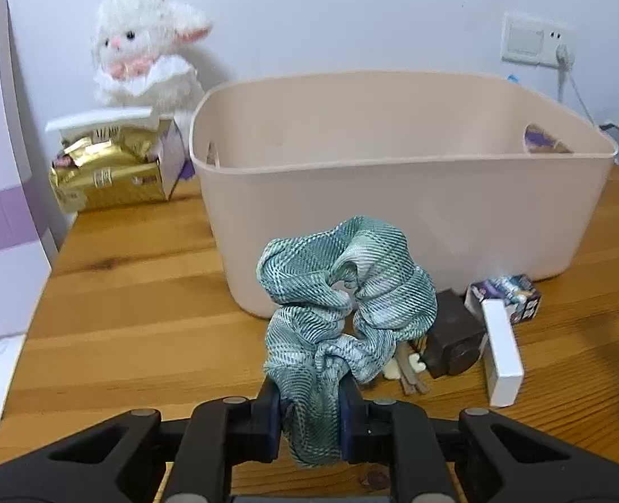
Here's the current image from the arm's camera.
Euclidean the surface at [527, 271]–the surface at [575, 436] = 12.9 cm
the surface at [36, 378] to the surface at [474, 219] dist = 32.0 cm
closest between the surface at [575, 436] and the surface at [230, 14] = The surface at [575, 436]
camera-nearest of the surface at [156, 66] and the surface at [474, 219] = The surface at [474, 219]
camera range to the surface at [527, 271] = 28.7 cm
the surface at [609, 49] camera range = 66.6 cm
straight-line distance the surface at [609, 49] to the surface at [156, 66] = 88.3 cm
